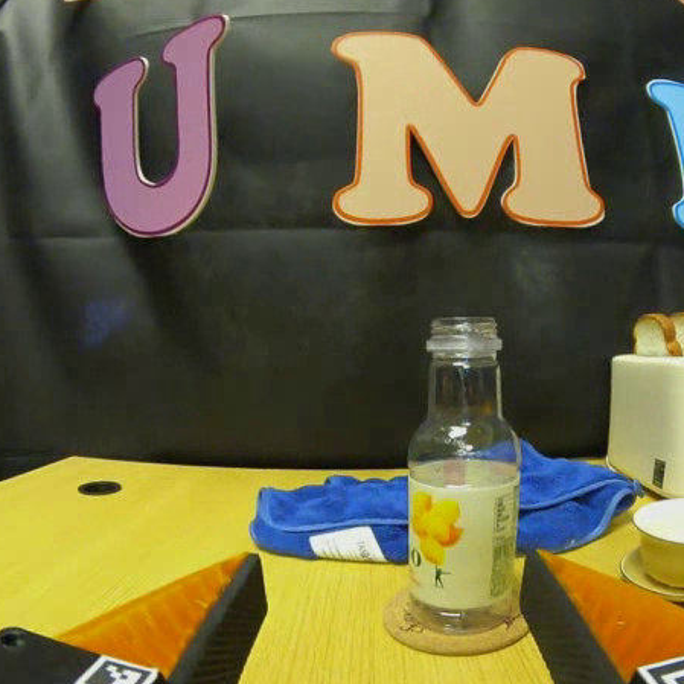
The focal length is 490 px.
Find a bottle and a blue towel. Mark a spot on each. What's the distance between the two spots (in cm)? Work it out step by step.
Bottle: pixel (465, 454), depth ≈ 21.2 cm
Blue towel: pixel (337, 527), depth ≈ 34.3 cm
Gap in the image plane ≈ 12.2 cm
Depth gap = 34.3 - 21.2 = 13.1 cm
Straight-line distance = sqrt(gap in the image plane^2 + depth gap^2) = sqrt(12.2^2 + 13.1^2) = 17.9 cm
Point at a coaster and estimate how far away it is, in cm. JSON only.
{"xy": [431, 642], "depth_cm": 20.8}
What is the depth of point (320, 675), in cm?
18.4
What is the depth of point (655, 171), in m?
0.57
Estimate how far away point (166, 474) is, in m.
0.55
